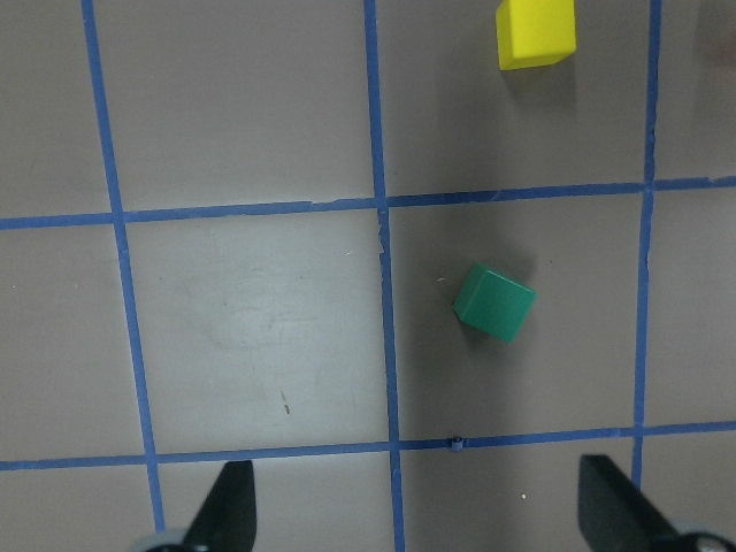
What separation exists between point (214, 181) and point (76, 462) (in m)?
0.313

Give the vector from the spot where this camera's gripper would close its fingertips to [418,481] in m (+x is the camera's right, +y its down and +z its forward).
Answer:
(0.034, 0.145, 0.371)

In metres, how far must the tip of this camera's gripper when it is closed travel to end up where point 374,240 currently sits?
0.340

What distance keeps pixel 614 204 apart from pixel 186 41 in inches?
15.84

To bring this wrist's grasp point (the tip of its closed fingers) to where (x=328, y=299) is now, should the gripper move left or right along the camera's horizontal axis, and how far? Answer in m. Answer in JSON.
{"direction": "left", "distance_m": 0.052}

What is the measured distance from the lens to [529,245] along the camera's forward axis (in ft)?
1.606

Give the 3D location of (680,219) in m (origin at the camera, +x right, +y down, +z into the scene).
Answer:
(0.282, -0.054, 0.486)

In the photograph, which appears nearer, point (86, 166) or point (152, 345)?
point (86, 166)

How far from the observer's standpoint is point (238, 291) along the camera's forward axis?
0.496m

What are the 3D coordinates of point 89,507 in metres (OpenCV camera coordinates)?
(-0.283, 0.231, 0.534)

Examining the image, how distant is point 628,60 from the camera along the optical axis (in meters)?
0.461

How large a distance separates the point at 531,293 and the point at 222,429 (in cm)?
31.9

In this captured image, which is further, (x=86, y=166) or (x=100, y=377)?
(x=100, y=377)

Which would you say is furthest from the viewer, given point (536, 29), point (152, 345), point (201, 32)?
point (152, 345)

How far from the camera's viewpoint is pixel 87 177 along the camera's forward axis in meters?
0.476

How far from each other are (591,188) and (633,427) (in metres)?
0.239

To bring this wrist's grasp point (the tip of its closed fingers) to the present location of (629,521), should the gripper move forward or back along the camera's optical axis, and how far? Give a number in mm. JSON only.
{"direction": "back", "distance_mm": 45}

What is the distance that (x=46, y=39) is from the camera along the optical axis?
454 mm

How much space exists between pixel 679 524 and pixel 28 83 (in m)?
0.747

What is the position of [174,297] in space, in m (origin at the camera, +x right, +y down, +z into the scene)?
(-0.183, 0.018, 0.496)

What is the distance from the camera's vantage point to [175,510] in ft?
1.757

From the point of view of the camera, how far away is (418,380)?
1.680 ft

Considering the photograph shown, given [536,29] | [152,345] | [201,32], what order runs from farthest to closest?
[152,345] → [201,32] → [536,29]

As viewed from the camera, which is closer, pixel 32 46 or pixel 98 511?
pixel 32 46

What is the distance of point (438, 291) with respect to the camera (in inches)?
19.56

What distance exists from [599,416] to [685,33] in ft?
1.165

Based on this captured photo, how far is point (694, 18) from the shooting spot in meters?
0.455
